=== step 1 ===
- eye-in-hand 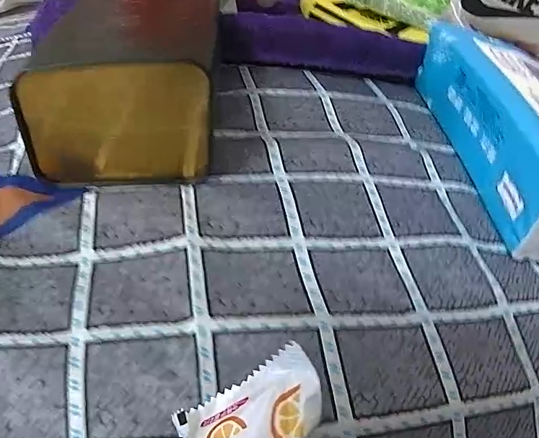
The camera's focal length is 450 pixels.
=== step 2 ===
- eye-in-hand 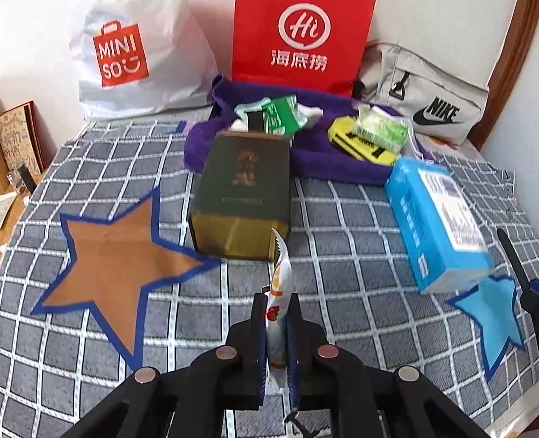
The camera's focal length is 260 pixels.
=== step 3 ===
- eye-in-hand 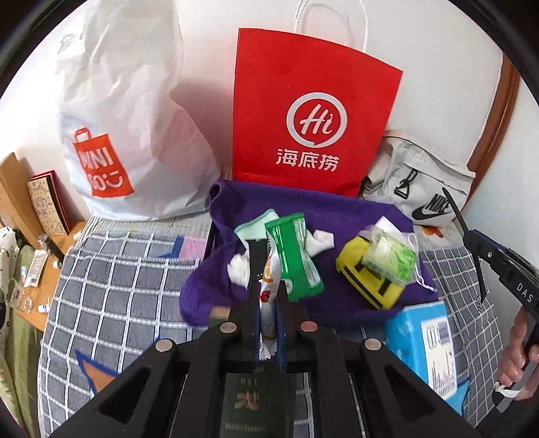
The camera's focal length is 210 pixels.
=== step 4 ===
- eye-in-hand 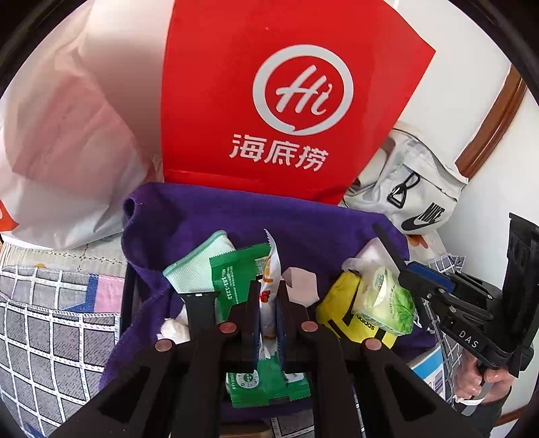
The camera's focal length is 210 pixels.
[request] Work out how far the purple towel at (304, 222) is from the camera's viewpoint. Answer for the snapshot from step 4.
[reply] 249 millimeters
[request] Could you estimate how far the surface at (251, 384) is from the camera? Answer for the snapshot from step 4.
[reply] 111 millimeters
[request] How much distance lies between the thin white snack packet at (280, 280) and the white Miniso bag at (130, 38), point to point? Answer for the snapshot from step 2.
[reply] 364 millimeters
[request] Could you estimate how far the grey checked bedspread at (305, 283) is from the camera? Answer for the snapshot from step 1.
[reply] 166 millimeters
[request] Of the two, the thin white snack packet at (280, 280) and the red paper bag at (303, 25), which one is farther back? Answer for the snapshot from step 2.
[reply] the red paper bag
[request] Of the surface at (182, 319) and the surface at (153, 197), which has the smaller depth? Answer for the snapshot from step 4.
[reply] the surface at (182, 319)
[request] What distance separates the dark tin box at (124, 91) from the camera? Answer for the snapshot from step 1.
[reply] 158 millimeters
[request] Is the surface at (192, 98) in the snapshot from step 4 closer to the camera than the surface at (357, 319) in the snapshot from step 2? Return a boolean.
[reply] true
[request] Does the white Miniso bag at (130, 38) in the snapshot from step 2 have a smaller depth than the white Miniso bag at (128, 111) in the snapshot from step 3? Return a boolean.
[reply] false
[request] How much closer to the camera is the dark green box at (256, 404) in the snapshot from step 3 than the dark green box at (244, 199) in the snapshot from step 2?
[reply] 82 millimeters
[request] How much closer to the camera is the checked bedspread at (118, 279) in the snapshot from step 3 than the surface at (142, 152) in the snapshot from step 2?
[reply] 98 millimeters
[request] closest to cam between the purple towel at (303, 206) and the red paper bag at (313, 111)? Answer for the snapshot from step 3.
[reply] the red paper bag
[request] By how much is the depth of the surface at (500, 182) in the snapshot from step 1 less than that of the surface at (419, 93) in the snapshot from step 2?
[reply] 206 millimeters
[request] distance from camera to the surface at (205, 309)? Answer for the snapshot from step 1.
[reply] 150 millimeters
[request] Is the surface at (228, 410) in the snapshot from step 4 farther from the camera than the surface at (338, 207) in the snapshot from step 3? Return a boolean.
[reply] false
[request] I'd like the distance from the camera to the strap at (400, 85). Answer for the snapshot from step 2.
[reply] 417 millimeters
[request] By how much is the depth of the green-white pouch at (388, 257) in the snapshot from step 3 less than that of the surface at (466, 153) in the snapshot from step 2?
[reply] 241 millimeters
